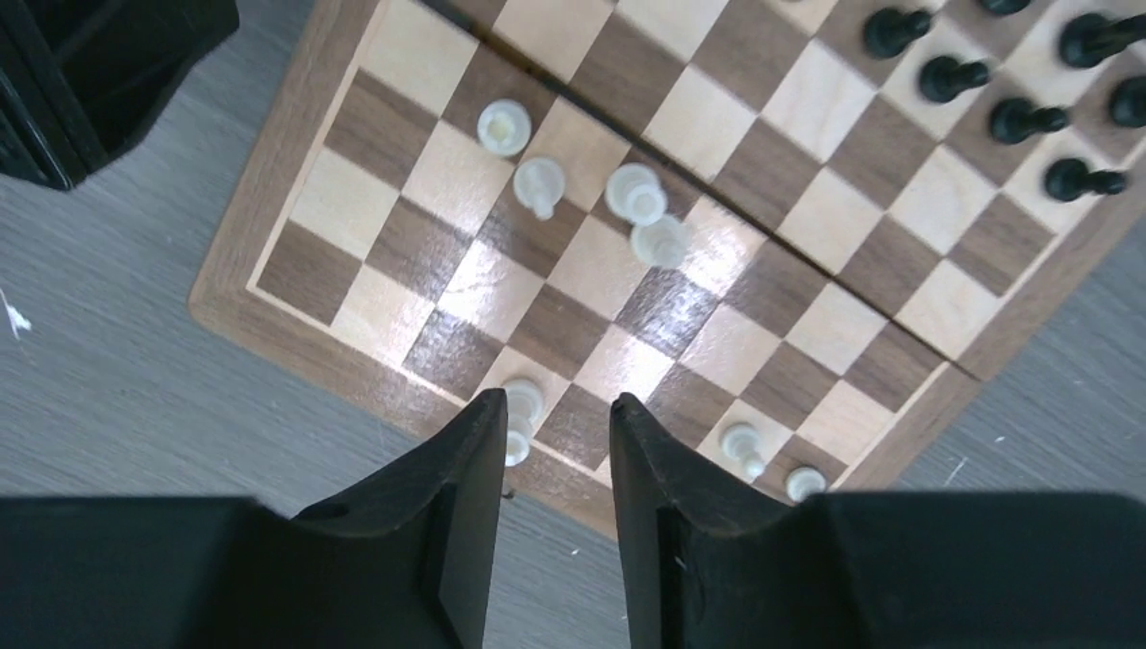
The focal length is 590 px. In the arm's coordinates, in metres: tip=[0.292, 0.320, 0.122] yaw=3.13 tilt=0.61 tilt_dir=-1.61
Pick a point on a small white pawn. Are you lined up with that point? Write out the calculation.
Small white pawn: at (742, 436)
Where the gripper would land, going straight down: (551, 325)
Gap right in the image ≈ 0.077 m
Gap up in the image ≈ -0.045 m
Image right, in the arm's axes = (cos(yaw), sin(yaw)) = (cos(3.13), sin(3.13)) = (-1.000, 0.012)
Image up, in the arm's axes = (-sin(yaw), cos(yaw)) = (-0.012, -1.000)
Move = gap right × image right + gap up × image up = 0.077 × (-1.000, 0.012) + (-0.045) × (-0.012, -1.000) = (-0.076, 0.046) m
Goal = tip + move = (0.292, 0.320) + (-0.076, 0.046) = (0.216, 0.366) m
Distance to move = √((-0.076)² + 0.046²) = 0.089 m
Lined up (within 0.02 m)? 0.089 ≥ 0.02, so no
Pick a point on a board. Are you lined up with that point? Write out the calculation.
Board: at (388, 277)
Where the gripper would land, going straight down: (551, 325)
Gap right in the image ≈ -0.061 m
Gap up in the image ≈ 0.019 m
Image right, in the arm's axes = (cos(yaw), sin(yaw)) = (cos(3.13), sin(3.13)) = (-1.000, 0.012)
Image up, in the arm's axes = (-sin(yaw), cos(yaw)) = (-0.012, -1.000)
Move = gap right × image right + gap up × image up = -0.061 × (-1.000, 0.012) + 0.019 × (-0.012, -1.000) = (0.061, -0.020) m
Goal = tip + move = (0.292, 0.320) + (0.061, -0.020) = (0.353, 0.300) m
Distance to move = √(0.061² + (-0.020)²) = 0.064 m
Lined up (within 0.02 m)? 0.064 ≥ 0.02, so no
